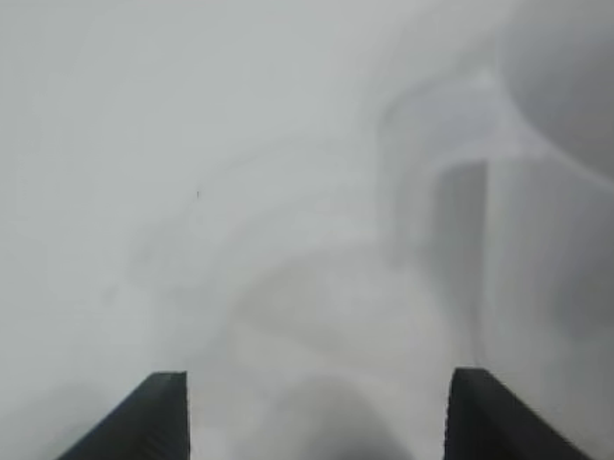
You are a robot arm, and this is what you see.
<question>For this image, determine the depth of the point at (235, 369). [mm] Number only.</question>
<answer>177</answer>
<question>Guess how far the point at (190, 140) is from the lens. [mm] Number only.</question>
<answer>238</answer>
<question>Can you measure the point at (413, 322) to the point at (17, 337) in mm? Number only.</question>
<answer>102</answer>
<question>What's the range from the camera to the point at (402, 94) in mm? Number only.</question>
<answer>244</answer>
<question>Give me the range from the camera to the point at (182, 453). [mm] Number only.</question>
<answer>116</answer>
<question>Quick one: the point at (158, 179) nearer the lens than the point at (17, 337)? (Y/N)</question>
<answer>N</answer>
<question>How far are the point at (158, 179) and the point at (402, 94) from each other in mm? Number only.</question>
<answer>85</answer>
